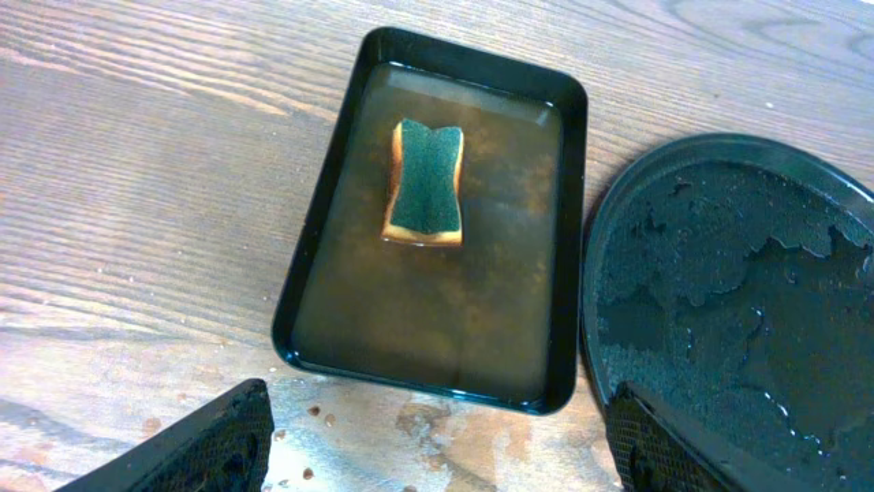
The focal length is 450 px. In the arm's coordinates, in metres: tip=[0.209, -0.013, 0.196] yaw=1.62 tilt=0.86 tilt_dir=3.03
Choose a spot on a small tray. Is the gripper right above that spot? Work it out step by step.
Small tray: pixel (447, 321)
Where the gripper would land: (378, 420)
Error right in the picture ≈ 0.043 m
Error up in the picture ≈ 0.065 m
Picture right, in the arm's axes = (cos(yaw), sin(yaw)) = (cos(1.62), sin(1.62)) = (-0.049, 0.999)
Picture up, in the arm's axes = (-sin(yaw), cos(yaw)) = (-0.999, -0.049)
Move = error right × picture right + error up × picture up = 0.043 × (-0.049, 0.999) + 0.065 × (-0.999, -0.049) = (-0.067, 0.040) m
Target = tip + move = (0.209, -0.013) + (-0.067, 0.040) = (0.142, 0.027) m
Length of the move = √((-0.067)² + 0.040²) = 0.078 m
Lined up (within 0.02 m)? 0.078 ≥ 0.02, so no
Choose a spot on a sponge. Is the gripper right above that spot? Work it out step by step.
Sponge: pixel (424, 212)
Where the gripper would land: (378, 420)
Error right in the picture ≈ 0.021 m
Error up in the picture ≈ 0.133 m
Picture right, in the arm's axes = (cos(yaw), sin(yaw)) = (cos(1.62), sin(1.62)) = (-0.049, 0.999)
Picture up, in the arm's axes = (-sin(yaw), cos(yaw)) = (-0.999, -0.049)
Move = error right × picture right + error up × picture up = 0.021 × (-0.049, 0.999) + 0.133 × (-0.999, -0.049) = (-0.134, 0.014) m
Target = tip + move = (0.209, -0.013) + (-0.134, 0.014) = (0.075, 0.001) m
Length of the move = √((-0.134)² + 0.014²) = 0.135 m
Lined up (within 0.02 m)? 0.135 ≥ 0.02, so no
